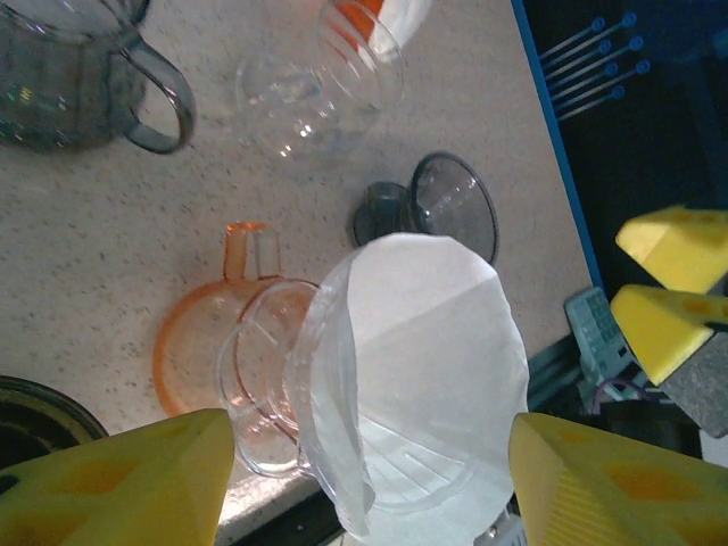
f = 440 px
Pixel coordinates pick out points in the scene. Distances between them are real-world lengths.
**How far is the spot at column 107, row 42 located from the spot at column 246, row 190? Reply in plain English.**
approx 14.0 cm

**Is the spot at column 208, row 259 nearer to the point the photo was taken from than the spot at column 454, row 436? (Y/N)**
N.

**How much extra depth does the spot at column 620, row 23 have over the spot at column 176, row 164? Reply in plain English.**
The spot at column 620, row 23 is 35.8 cm farther back.

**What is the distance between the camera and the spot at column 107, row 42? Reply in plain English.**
Roughly 19.1 cm from the viewpoint.

